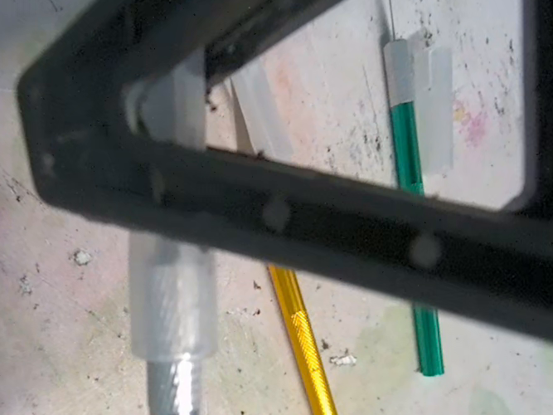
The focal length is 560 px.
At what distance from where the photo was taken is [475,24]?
0.247 metres

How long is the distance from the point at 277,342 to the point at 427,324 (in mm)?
63

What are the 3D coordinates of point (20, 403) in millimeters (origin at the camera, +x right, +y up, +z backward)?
(-67, -47, -131)

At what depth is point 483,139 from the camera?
245 mm

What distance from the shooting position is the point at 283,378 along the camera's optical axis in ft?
0.590

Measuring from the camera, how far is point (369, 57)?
0.215 metres

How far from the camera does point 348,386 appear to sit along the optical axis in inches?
7.66

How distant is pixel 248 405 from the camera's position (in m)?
0.171

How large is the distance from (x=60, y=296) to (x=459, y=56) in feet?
0.571

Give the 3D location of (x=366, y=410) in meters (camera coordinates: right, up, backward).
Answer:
(0.032, -0.068, -0.198)

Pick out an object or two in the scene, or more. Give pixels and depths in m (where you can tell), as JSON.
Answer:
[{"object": "gold knife", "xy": [315, 390], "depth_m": 0.181}, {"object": "cap", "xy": [171, 307]}, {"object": "green knife", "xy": [409, 149], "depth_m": 0.214}]

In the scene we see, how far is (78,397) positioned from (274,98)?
106 mm

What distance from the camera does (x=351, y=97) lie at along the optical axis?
0.208m

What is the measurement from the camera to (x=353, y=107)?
0.208m

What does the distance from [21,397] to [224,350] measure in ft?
0.203
